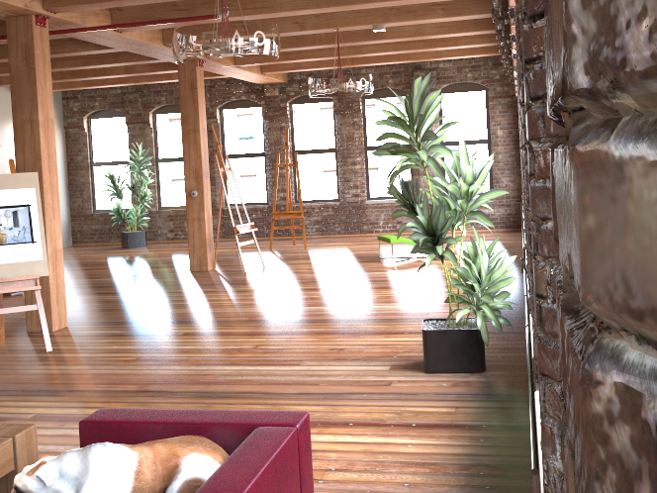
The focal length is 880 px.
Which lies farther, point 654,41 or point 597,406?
point 597,406

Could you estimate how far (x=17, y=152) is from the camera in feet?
27.6

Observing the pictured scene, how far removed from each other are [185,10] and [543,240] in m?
8.36

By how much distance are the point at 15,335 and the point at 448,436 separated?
5192mm

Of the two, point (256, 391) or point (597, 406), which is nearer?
point (597, 406)

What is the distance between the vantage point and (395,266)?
40.0ft

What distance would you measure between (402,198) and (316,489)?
103 inches

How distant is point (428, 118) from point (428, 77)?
11.4 inches

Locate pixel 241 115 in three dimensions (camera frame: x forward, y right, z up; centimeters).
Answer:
(1764, -176, 266)

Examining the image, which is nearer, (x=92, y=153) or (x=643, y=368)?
(x=643, y=368)

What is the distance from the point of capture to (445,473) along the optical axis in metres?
4.29

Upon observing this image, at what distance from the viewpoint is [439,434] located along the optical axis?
4885 mm

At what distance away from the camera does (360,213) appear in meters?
17.1

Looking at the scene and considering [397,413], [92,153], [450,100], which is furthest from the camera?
[92,153]

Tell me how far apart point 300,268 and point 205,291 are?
209 cm

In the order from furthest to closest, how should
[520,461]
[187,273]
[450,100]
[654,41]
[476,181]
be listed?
[450,100] → [187,273] → [476,181] → [520,461] → [654,41]

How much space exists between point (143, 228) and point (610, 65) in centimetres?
1831

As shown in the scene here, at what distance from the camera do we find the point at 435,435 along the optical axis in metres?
4.87

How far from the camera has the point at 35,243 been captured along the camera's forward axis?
771 cm

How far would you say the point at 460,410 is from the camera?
530 cm

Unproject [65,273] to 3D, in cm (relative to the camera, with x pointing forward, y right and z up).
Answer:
(1346, -405, -42)

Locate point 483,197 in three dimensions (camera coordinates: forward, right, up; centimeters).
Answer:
(587, 103, 33)

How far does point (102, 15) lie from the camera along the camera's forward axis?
30.8ft
